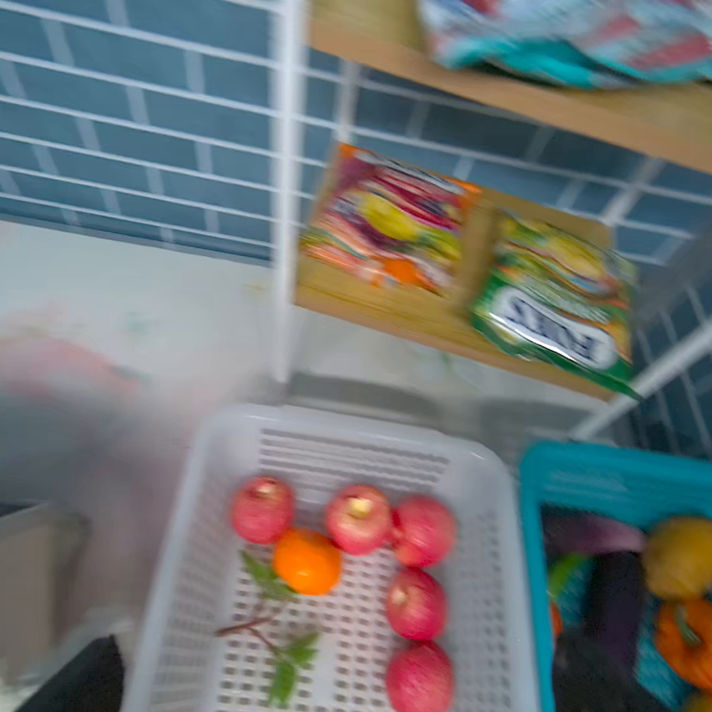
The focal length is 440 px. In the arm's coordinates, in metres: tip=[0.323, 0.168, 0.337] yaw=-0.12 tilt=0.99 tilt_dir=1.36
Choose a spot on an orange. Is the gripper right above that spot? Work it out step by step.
Orange: pixel (306, 562)
Spot straight below the gripper: (277, 666)
Gap right in the picture ≈ 0.020 m
Gap up in the picture ≈ 0.069 m
Picture right, in the arm's axes = (cos(yaw), sin(yaw)) = (cos(-0.12), sin(-0.12)) = (0.993, -0.120)
Picture up, in the arm's axes = (-sin(yaw), cos(yaw)) = (0.120, 0.993)
Move = gap right × picture right + gap up × picture up = 0.020 × (0.993, -0.120) + 0.069 × (0.120, 0.993) = (0.028, 0.066) m
Goal = tip + move = (0.323, 0.168) + (0.028, 0.066) = (0.351, 0.234) m
Length of the move = √(0.028² + 0.066²) = 0.072 m
Lined up (within 0.02 m)? 0.072 ≥ 0.02, so no
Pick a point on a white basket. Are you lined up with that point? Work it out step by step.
White basket: pixel (167, 606)
Spot straight below the gripper: (277, 666)
Gap right in the picture ≈ -0.076 m
Gap up in the picture ≈ 0.032 m
Picture right, in the arm's axes = (cos(yaw), sin(yaw)) = (cos(-0.12), sin(-0.12)) = (0.993, -0.120)
Picture up, in the arm's axes = (-sin(yaw), cos(yaw)) = (0.120, 0.993)
Move = gap right × picture right + gap up × picture up = -0.076 × (0.993, -0.120) + 0.032 × (0.120, 0.993) = (-0.072, 0.041) m
Goal = tip + move = (0.323, 0.168) + (-0.072, 0.041) = (0.251, 0.209) m
Length of the move = √((-0.072)² + 0.041²) = 0.083 m
Lined up (within 0.02 m)? 0.083 ≥ 0.02, so no
